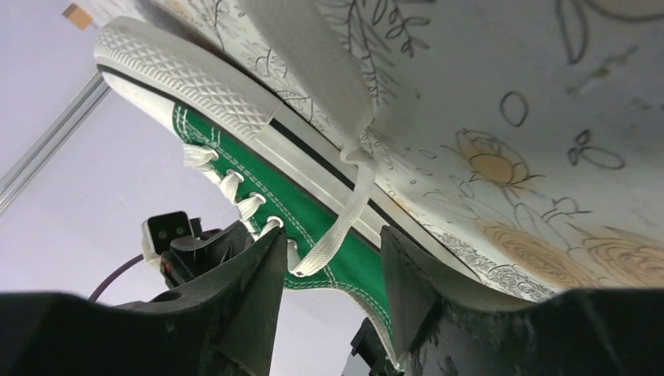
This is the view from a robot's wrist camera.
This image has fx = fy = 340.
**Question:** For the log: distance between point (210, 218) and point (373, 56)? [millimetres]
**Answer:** It comes to 781 millimetres.

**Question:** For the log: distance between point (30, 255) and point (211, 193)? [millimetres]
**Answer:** It comes to 404 millimetres.

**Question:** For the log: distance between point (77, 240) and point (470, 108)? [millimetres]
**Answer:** It comes to 919 millimetres.

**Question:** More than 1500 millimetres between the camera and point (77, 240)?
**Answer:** no

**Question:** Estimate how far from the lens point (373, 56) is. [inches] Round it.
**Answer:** It's 3 inches away.

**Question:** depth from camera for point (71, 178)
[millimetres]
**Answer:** Roughly 753 millimetres from the viewpoint.

